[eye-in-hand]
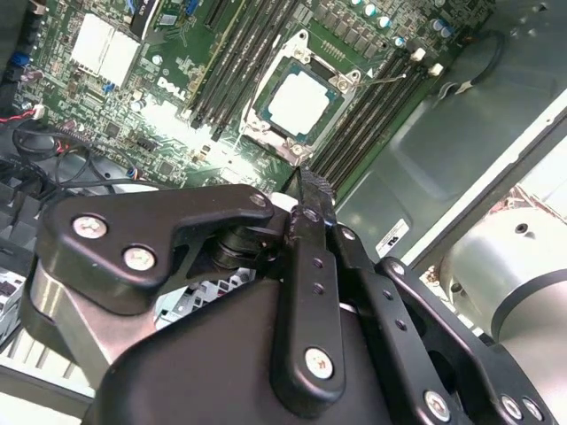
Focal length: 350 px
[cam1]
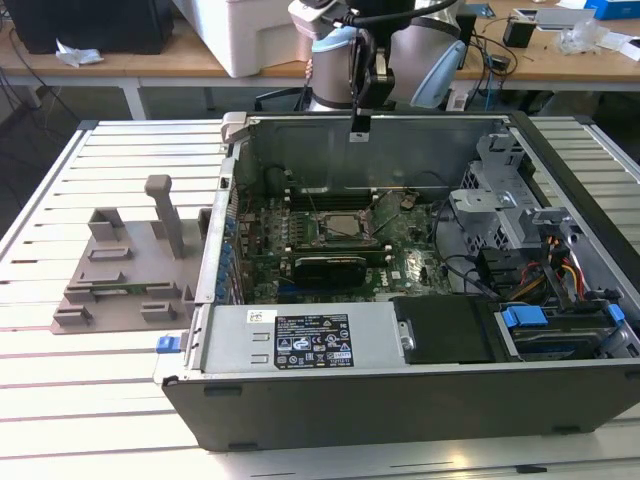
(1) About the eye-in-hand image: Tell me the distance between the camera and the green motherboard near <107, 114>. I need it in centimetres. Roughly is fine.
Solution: 32 centimetres.
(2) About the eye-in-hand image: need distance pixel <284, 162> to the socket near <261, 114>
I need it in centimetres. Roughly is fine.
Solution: 5 centimetres.
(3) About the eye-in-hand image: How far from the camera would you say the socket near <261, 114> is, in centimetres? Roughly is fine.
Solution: 32 centimetres.
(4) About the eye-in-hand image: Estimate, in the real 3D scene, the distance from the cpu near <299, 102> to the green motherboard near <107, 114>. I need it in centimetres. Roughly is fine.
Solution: 18 centimetres.
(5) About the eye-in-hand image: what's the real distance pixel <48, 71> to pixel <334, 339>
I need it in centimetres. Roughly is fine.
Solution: 35 centimetres.
